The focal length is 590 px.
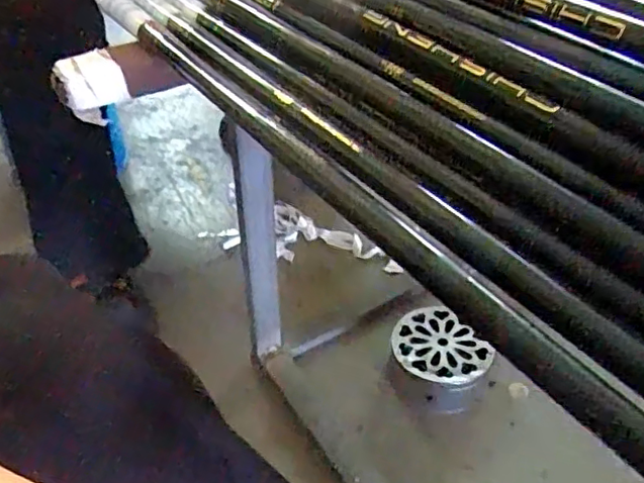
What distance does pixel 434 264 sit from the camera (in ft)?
0.77

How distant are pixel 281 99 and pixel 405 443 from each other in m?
0.56

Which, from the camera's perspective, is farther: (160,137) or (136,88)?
(160,137)

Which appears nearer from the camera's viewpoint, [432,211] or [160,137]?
[432,211]

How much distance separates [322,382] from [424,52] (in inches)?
22.39

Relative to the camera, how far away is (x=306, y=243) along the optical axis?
1015 mm

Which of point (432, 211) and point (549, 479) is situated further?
point (549, 479)

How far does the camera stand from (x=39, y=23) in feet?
2.58

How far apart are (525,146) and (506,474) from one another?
0.57 meters

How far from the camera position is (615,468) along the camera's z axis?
69.4 centimetres

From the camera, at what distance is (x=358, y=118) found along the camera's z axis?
0.32 metres

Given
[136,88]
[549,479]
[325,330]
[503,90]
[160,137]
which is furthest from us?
[160,137]

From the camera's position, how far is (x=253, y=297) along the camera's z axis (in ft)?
2.46

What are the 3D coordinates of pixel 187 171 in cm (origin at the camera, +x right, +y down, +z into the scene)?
(-26.7, -14.0, 116.5)

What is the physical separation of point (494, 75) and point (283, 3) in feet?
0.57

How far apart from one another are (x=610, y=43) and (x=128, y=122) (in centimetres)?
115.7

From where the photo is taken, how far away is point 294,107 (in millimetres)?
326

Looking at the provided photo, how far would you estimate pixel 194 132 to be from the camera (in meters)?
1.24

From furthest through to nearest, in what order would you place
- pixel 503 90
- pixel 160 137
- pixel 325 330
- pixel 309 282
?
pixel 160 137 > pixel 309 282 > pixel 325 330 > pixel 503 90

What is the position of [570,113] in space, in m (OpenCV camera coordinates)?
(0.115, -0.059, 0.270)

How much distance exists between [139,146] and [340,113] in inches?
39.18

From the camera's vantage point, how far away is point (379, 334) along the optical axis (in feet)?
2.75

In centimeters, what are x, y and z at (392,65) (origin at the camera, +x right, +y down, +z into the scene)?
(4.0, -10.0, 33.3)
